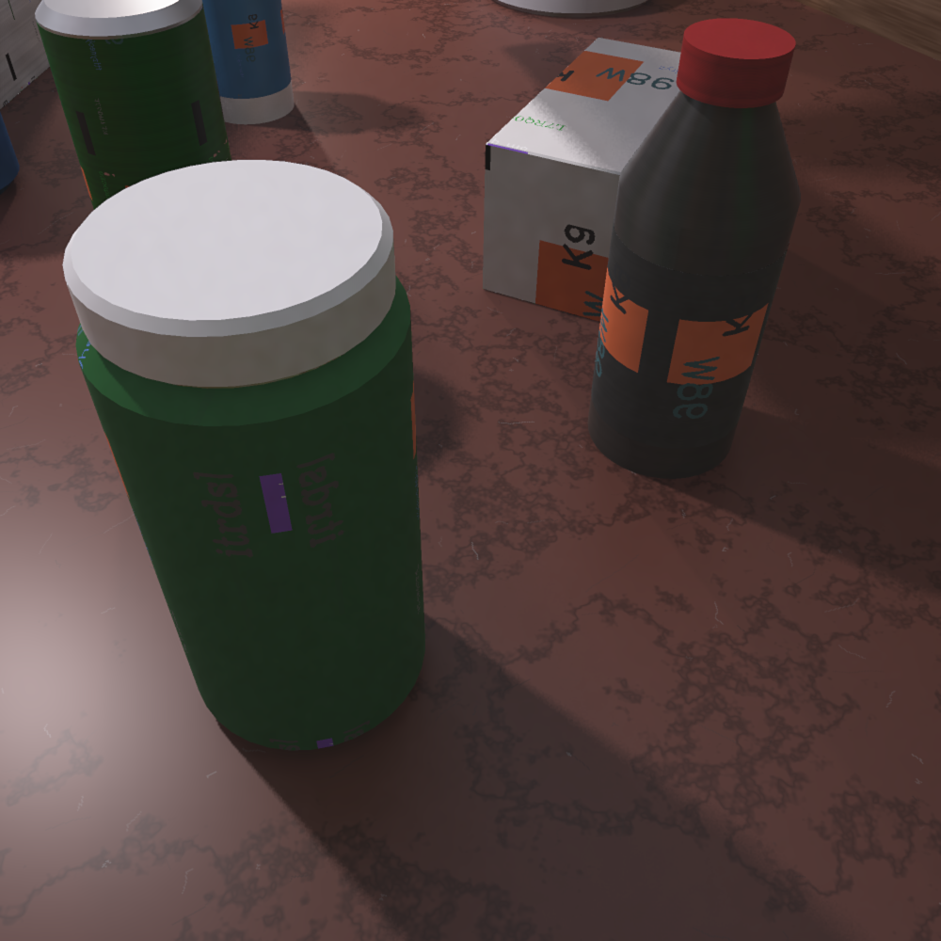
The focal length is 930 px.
[INFO] which farther the bottle at (695, 256) or the spot at (110, 483): The spot at (110, 483).
[INFO] d(the bottle at (695, 256), the spot at (648, 550)): 10 centimetres.
[INFO] camera depth of the spot at (266, 7): 50 centimetres.
[INFO] the box at (569, 175) z distance from camera: 36 centimetres.
[INFO] the jar at (263, 435) distance from viewpoint: 17 centimetres.
[INFO] camera distance the spot at (506, 661) minus the spot at (374, 533): 7 centimetres.
[INFO] distant one of the spot at (379, 685), the spot at (648, 550): The spot at (648, 550).
